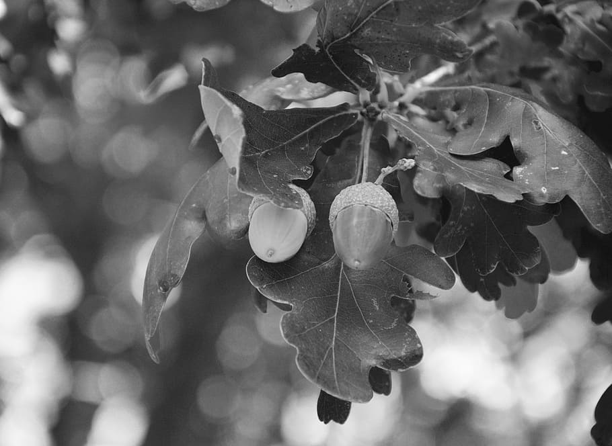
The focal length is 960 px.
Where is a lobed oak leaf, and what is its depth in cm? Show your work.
Location: (348, 298)
Edges: (327, 159), (364, 401)
Span in the image = √((364 − 327)² + (401 − 159)²) = 245 px
Physical span ≈ 6.5 cm
Distance from the camera = focal length × physical span / span in the image = 960 × 6.5 / 245 = 25.5 cm
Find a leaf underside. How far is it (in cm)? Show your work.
Location: (185, 233)
Edges: (146, 346), (227, 166)
Span in the image = √((227 − 146)² + (346 − 166)²) = 197 px
Physical span ≈ 5.7 cm
Distance from the camera = focal length × physical span / span in the image = 960 × 5.7 / 197 = 27.8 cm
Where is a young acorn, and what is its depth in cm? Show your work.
Location: (363, 224)
Edges: (358, 269), (368, 183)
Span in the image = √((368 − 358)² + (269 − 183)²) = 87 px
Physical span ≈ 2.2 cm
Distance from the camera = focal length × physical span / span in the image = 960 × 2.2 / 87 = 24.3 cm
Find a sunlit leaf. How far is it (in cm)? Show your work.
Location: (451, 164)
Edges: (383, 119), (518, 199)
Span in the image = √((518 − 383)² + (199 − 119)²) = 157 px
Physical span ≈ 4.2 cm
Distance from the camera = focal length × physical span / span in the image = 960 × 4.2 / 157 = 25.7 cm
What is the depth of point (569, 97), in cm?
32.8
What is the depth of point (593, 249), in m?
0.316
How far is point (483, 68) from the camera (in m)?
0.358
